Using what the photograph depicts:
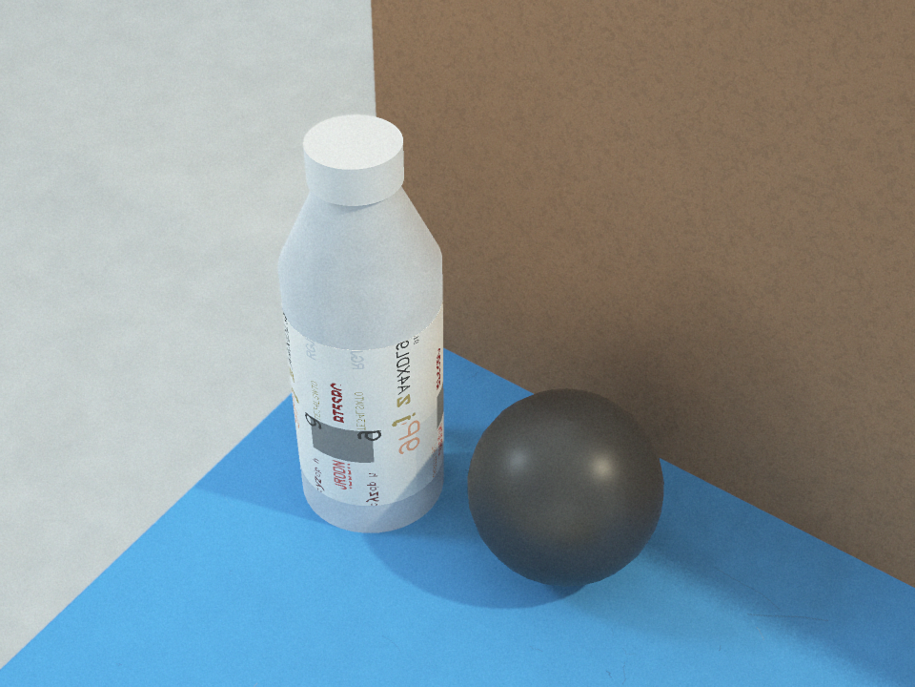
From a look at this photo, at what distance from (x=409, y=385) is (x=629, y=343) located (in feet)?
0.303

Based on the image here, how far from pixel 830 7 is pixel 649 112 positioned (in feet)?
0.238

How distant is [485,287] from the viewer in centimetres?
50.3

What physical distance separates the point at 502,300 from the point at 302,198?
1487 millimetres

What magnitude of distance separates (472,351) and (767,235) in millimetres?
160

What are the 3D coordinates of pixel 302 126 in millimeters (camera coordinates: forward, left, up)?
(2103, 253, 355)

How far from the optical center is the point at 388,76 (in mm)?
472

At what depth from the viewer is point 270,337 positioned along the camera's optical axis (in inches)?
67.55

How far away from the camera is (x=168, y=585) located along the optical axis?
448mm

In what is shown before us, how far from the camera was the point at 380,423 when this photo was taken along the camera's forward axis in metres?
0.429

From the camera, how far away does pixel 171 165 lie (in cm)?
201.7

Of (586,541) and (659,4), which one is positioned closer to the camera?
(659,4)

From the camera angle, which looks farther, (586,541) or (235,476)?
(235,476)

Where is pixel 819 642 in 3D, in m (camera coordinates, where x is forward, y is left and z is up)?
(0.431, -0.121, -0.100)

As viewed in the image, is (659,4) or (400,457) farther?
(400,457)

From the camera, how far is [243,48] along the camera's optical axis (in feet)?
7.527

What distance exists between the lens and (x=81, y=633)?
0.433 meters
